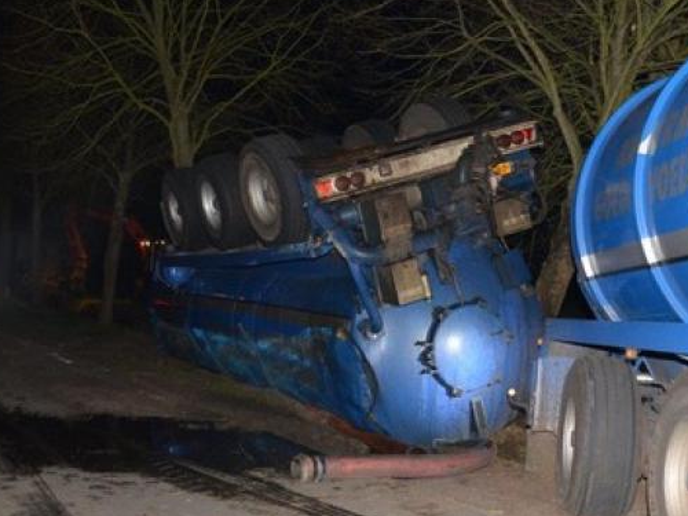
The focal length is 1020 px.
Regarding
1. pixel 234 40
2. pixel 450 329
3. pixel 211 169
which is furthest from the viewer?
pixel 234 40

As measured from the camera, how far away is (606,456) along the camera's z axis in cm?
656

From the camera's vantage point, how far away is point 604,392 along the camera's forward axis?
6.72 meters

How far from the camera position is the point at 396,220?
8.60m

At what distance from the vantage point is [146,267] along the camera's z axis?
3035cm

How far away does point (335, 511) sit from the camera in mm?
6730

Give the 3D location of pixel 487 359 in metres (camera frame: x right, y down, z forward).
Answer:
(1.17, 0.83, 8.37)

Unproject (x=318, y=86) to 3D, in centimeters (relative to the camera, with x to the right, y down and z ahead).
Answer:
(-50, -337, 2006)

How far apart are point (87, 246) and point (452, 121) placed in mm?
31819

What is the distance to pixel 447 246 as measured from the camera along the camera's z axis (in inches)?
340

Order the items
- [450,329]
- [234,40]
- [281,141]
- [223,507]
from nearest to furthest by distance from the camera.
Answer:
[223,507], [450,329], [281,141], [234,40]

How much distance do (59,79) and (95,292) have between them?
77.4 feet

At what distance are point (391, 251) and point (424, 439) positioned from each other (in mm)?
1596

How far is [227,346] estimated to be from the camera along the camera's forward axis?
1203 centimetres

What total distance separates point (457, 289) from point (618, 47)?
4598mm

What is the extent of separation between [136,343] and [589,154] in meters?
13.3

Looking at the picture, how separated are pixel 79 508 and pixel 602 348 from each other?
12.3 feet

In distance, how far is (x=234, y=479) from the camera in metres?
7.71

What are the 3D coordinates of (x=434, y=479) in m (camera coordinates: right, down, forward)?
(0.69, 1.69, 7.81)

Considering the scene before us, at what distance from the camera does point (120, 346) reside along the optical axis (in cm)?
1883

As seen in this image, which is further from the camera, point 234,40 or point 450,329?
point 234,40
